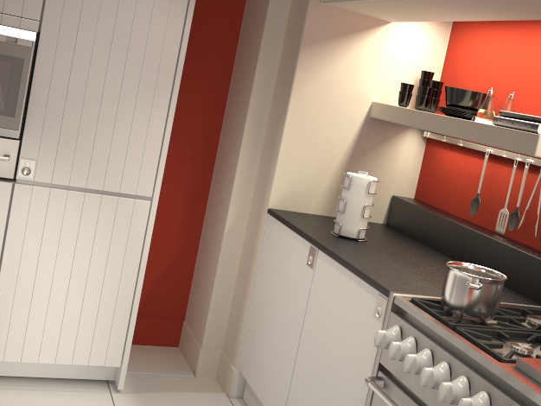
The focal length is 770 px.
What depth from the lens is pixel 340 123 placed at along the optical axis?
394 cm

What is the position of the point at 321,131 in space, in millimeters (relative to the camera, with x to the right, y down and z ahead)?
(265, -367, 3921)

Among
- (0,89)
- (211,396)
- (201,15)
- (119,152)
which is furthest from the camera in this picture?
(201,15)

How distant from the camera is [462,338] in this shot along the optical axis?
2.27m

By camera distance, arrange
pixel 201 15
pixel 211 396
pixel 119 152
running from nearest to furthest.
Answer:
pixel 119 152 → pixel 211 396 → pixel 201 15

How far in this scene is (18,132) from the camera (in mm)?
3404

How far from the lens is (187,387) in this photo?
411cm

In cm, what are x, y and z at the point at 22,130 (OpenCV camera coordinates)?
(-116, -34, 365)

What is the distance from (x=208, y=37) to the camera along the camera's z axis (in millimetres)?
4338

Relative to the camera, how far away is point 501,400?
204cm

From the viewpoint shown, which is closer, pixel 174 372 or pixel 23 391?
pixel 23 391

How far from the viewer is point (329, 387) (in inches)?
119

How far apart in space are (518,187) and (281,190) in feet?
3.88

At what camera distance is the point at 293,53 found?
3.87m

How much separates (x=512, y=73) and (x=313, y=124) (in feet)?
3.31

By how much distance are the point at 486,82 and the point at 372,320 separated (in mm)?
1522

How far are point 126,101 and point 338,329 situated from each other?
4.72 ft

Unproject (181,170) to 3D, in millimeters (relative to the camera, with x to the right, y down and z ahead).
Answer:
(-511, -189, 4455)

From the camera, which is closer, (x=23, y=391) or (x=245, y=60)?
(x=23, y=391)

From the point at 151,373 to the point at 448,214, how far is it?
1774mm

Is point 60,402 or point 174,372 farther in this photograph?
point 174,372

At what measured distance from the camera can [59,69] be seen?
3423 millimetres

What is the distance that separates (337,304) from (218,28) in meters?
1.99
